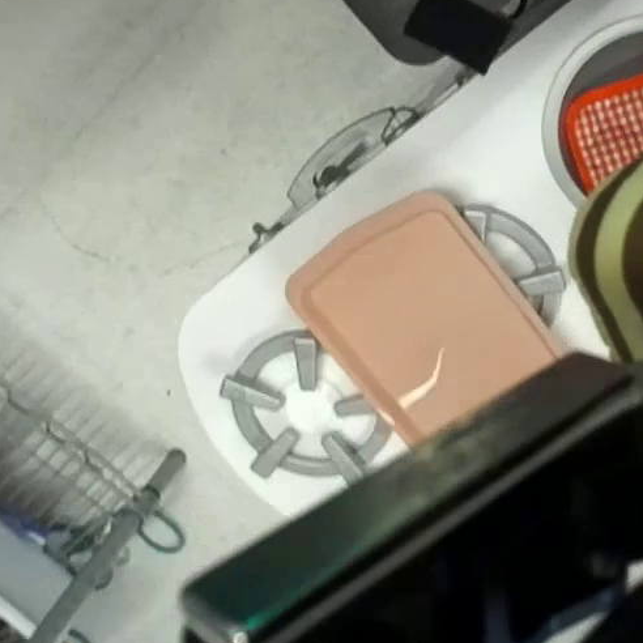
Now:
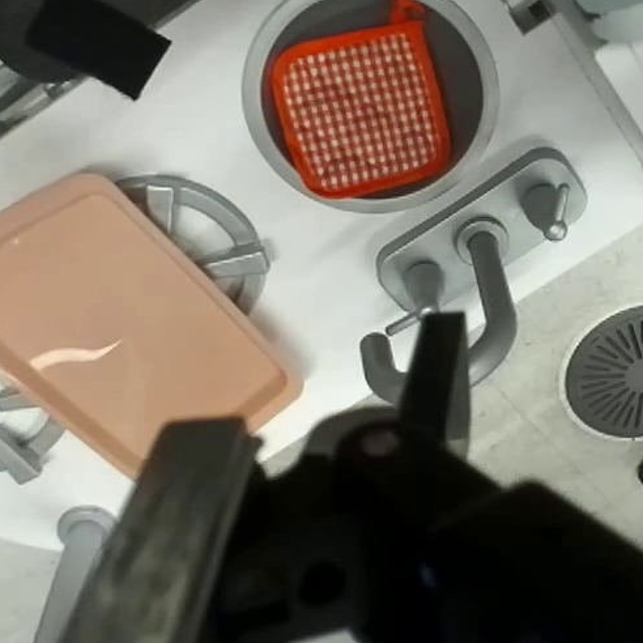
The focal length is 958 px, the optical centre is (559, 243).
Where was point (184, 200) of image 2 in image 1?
[494, 226]
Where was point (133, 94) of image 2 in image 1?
[479, 81]
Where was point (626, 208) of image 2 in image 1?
out of view
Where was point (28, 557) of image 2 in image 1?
hidden
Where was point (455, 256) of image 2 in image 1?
out of view
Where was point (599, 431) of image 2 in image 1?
out of view
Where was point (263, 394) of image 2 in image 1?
hidden
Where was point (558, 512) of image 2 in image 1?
on the gripper
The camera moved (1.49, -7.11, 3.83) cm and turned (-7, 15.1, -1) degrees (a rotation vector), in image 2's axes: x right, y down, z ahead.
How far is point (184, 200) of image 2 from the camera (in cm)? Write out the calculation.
In image 1: (494, 226)
Lens distortion: small
Without the rotation = (494, 226) rotated by (7, -15.1, 1) degrees = (229, 100)
Parallax in y = 100 - 200 = -100 px
Pixels from centre = 100 - 243 = -143 px
Depth = (focal length * move down - pixels from centre * move ahead) / parallax = (958 * (-7.11) - (-143) * 3.83) / (-100) = (-6811.38 - (-547.69)) / (-100) = -6263.69 / (-100) = 62.6 cm
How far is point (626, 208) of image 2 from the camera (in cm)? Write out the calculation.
In image 1: out of view, so can't triangulate
Depth by eye ≈ 69.6 cm
